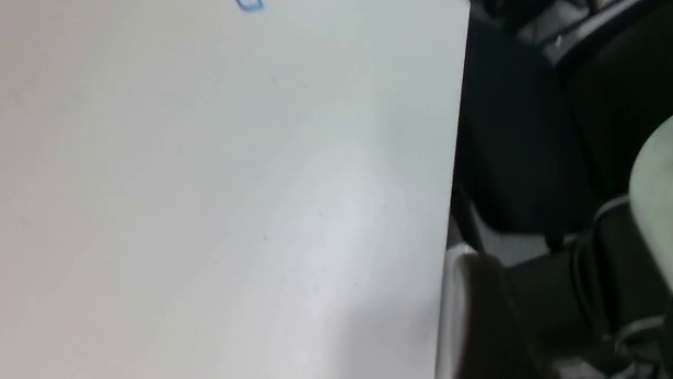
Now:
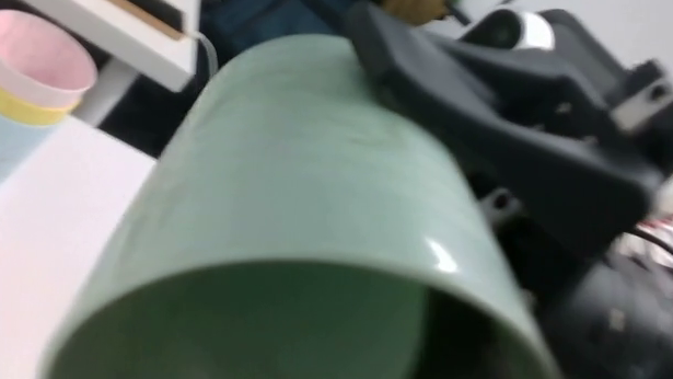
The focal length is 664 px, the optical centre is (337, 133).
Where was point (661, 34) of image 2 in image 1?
out of view
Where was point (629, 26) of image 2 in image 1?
out of view
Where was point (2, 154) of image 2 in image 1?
out of view
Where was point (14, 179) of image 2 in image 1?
out of view
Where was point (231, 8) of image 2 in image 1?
out of view
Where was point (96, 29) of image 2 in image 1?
out of view
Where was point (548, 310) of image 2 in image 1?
on the gripper
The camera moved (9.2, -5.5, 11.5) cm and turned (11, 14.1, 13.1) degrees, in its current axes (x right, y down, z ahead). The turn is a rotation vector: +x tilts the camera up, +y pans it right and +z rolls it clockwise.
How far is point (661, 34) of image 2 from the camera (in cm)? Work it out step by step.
Same point in image 1: out of view, so can't triangulate
Depth by eye ≈ 299.8 cm
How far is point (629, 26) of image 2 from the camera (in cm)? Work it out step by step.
Same point in image 1: out of view, so can't triangulate
Depth by eye ≈ 297.4 cm
